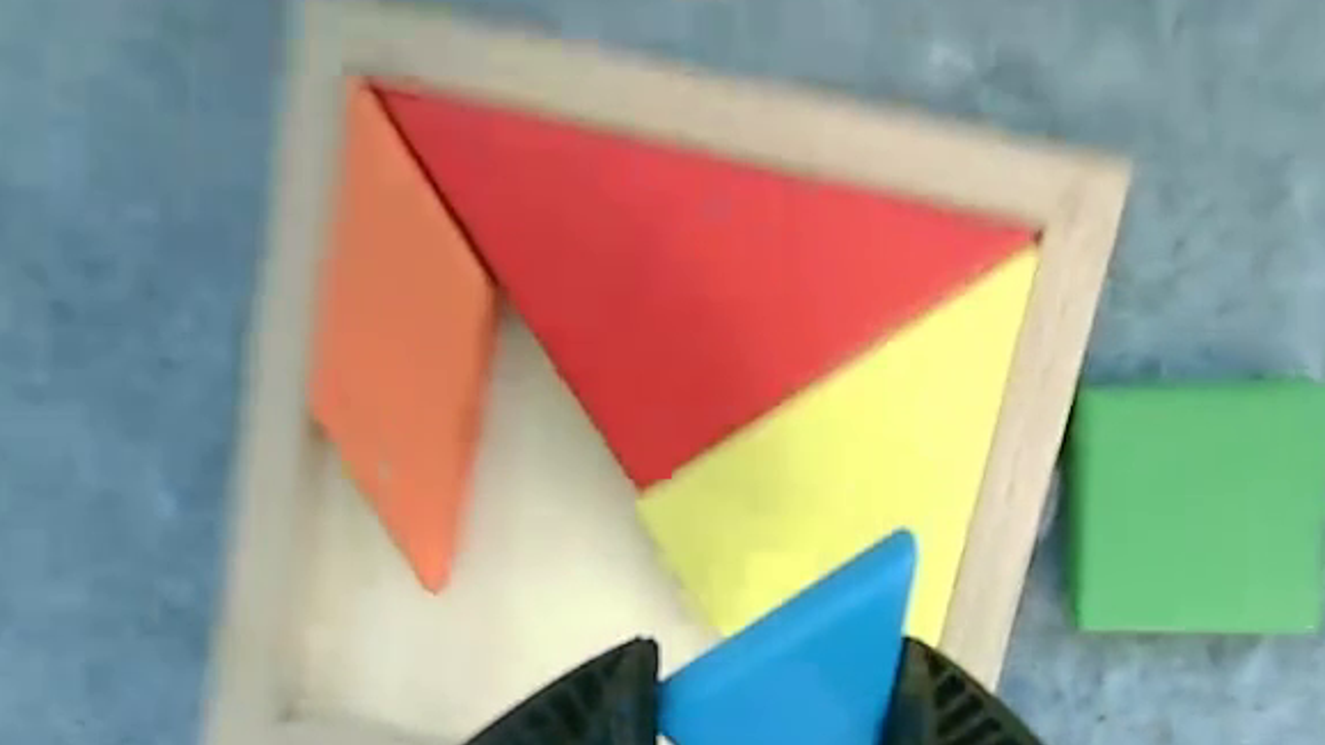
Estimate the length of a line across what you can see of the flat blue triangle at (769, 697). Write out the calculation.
True size ≈ 2.4 cm
Edge pixels: (670, 676), (883, 723)
Size in pixels = √((883 - 670)² + (723 - 676)²) = 218 px
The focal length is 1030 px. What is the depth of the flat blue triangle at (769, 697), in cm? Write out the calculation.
Distance from the camera = focal length × true size / size in pixels = 1030 × 2.4 / 218 = 11.3 cm
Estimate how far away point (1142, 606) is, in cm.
15.2
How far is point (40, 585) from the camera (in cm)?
17.6
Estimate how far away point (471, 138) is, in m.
0.15
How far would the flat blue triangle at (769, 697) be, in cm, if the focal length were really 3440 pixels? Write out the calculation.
Distance from the camera = focal length × true size / size in pixels = 3440 × 2.4 / 218 = 37.9 cm
